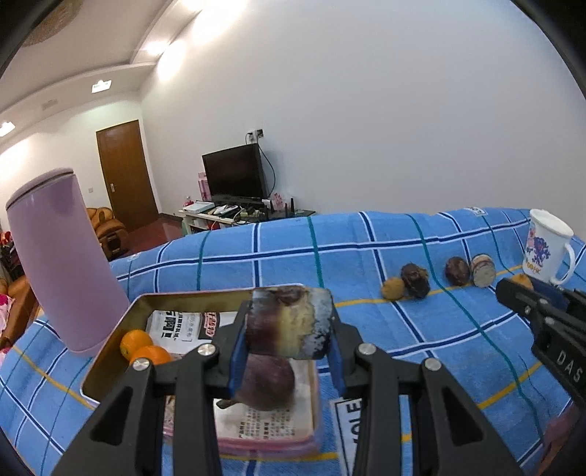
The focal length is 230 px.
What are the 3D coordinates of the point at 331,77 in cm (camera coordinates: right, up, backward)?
(27.5, 106.3, -105.9)

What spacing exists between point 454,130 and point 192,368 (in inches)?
51.61

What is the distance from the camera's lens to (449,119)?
30.12 inches

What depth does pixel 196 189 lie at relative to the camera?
259.4cm

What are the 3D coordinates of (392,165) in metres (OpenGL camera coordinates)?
(0.600, 0.481, -1.107)

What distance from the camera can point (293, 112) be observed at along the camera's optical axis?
1.344m

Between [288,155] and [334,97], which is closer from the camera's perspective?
[334,97]

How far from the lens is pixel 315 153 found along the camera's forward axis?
1392 millimetres

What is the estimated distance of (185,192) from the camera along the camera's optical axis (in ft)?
9.263

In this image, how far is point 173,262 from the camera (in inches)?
11.68

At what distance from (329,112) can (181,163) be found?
221.4 centimetres

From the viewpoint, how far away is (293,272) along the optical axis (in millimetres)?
277

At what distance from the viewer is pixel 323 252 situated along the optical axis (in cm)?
28.4

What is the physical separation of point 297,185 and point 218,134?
1040 mm

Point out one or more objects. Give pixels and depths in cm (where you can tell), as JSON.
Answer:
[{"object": "open tin box", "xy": [110, 348], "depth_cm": 15.6}, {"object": "tall lilac canister", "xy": [66, 264]}, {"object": "purple round fruit", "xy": [266, 381], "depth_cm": 12.6}]

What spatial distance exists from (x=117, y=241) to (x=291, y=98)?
2.759 meters

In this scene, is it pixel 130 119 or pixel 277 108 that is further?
pixel 130 119
